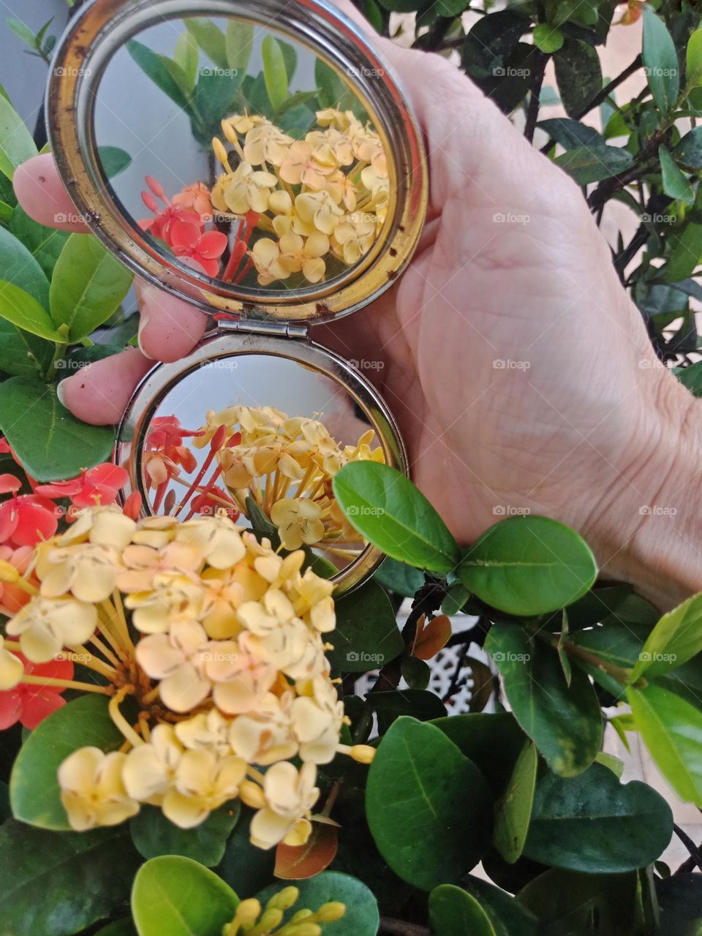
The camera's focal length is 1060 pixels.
Width across the mirror glass seen at (243, 153), please. Give it in mm. Return JSON.
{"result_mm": 52}

Estimate the camera's range to the tarnished gold mirror frame seen at (270, 347). Give it in mm. Return JSON.
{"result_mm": 241}

To pick up the tarnished gold mirror frame seen at (270, 347), how wide is it across, in mm? Return JSON.
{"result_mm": 61}

